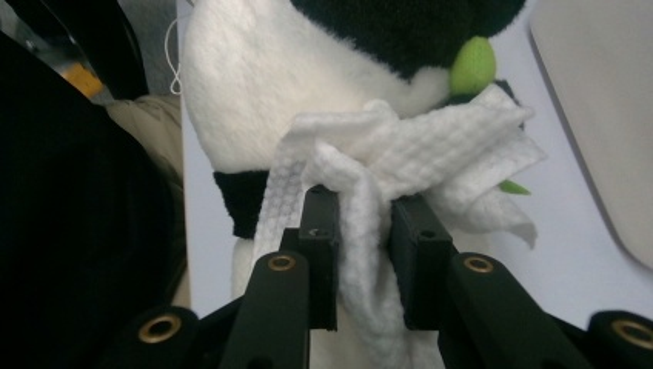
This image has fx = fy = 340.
Q: In this picture, how far from the camera is the plush at (264, 93)? Answer in a sentence.
A: The scene depth at the plush at (264, 93) is 5.1 inches.
Q: In this picture, how far from the camera is the spot at pixel (62, 51)? Answer in a sentence.
A: The scene depth at the spot at pixel (62, 51) is 47.4 inches.
Q: In this picture, how far from the camera is the white wipe at (401, 163)? Answer in a sentence.
A: The scene depth at the white wipe at (401, 163) is 3.6 inches.
Q: In this picture, how far from the camera is the spot at pixel (448, 97)? Answer in a sentence.
A: The scene depth at the spot at pixel (448, 97) is 5.2 inches.
Q: In this picture, how far from the camera is the spot at pixel (221, 99)? Answer in a sentence.
A: The scene depth at the spot at pixel (221, 99) is 5.1 inches.
Q: In this picture, how far from the camera is the spot at pixel (609, 320)? Answer in a sentence.
A: The scene depth at the spot at pixel (609, 320) is 2.2 inches.
